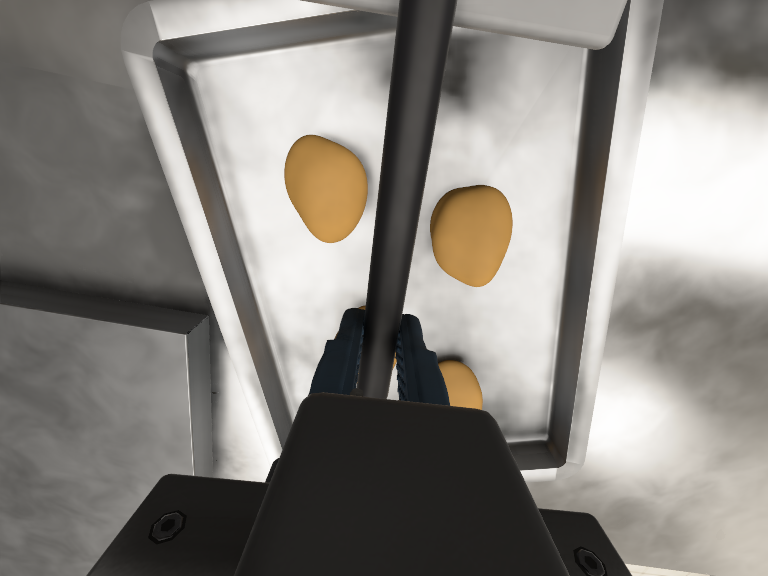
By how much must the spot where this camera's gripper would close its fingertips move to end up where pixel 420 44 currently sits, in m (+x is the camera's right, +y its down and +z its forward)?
(0.013, -0.095, -0.074)

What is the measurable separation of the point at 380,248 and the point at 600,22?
0.344 feet

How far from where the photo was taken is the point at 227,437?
0.388 m

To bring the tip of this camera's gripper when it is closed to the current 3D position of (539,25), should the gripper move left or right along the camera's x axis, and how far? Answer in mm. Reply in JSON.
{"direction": "right", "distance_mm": 53}

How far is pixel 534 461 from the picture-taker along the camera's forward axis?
0.356 meters

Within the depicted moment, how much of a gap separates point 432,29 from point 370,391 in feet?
0.489

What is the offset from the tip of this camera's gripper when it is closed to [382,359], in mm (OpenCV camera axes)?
(1, 15, -19)

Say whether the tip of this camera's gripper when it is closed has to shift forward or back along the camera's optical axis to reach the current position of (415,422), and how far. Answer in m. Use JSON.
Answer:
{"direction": "back", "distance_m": 0.123}

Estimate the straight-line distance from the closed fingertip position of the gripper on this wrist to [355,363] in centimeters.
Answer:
5.5

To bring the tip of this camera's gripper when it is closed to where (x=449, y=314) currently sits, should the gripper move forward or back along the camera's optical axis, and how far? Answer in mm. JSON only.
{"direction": "forward", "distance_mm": 149}

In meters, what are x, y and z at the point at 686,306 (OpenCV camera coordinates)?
(0.312, 0.019, 0.314)

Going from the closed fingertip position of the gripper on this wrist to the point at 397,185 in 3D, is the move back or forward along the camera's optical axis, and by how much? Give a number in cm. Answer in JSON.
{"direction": "back", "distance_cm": 5.5}

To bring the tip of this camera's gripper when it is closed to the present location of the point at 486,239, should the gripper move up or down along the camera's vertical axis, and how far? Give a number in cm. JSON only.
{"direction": "up", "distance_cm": 6.0}

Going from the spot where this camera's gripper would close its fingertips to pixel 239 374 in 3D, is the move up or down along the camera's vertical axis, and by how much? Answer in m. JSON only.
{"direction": "down", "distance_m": 0.066}

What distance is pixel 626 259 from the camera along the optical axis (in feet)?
0.971

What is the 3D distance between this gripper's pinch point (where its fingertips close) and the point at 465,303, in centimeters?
16.8

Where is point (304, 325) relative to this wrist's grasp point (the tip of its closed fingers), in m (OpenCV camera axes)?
(-0.083, 0.020, 0.156)

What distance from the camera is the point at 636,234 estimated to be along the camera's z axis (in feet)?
0.941

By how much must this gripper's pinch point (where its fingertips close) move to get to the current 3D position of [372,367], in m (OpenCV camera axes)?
(-0.004, 0.019, -0.017)
